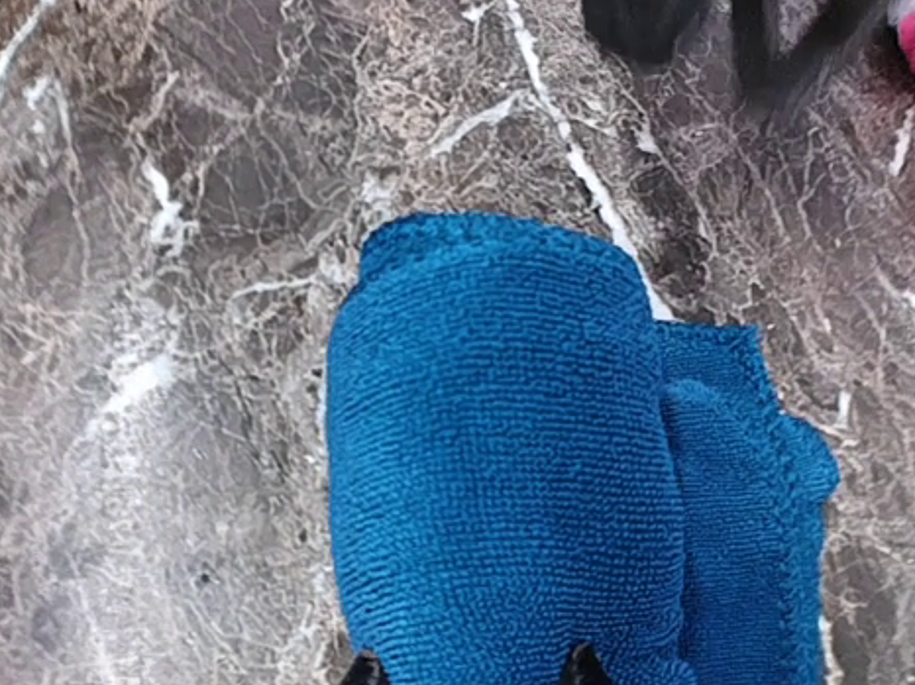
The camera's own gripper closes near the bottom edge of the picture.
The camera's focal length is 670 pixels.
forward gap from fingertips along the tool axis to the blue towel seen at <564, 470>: 9 millimeters
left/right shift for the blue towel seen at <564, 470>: right: 12 millimeters
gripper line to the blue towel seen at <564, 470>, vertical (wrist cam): up: 33 millimeters
